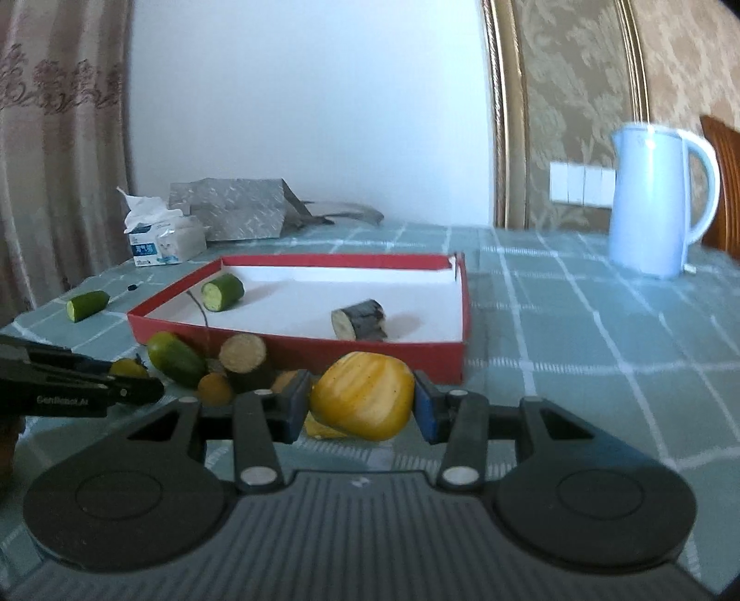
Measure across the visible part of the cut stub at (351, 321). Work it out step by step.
Real size ≈ 4.5 cm
Endpoints: (332, 323), (385, 318)
Size in pixels = sqrt((385 - 332)^2 + (323 - 318)^2) = 53 px
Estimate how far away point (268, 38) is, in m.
0.773
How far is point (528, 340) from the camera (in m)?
0.273
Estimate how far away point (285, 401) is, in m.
0.097
